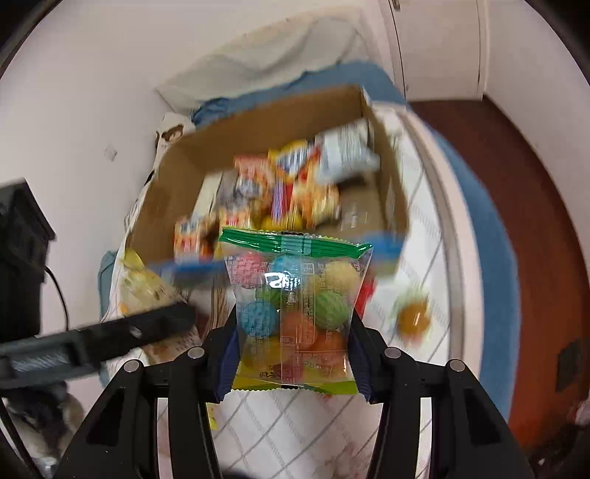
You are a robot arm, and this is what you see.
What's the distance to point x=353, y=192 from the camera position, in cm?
30.0 cm
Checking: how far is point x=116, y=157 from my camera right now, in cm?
94.3 cm
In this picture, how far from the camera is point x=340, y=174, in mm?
261 mm
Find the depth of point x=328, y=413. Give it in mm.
209 mm
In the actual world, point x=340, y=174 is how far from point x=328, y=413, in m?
0.284 m
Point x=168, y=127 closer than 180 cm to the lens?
yes
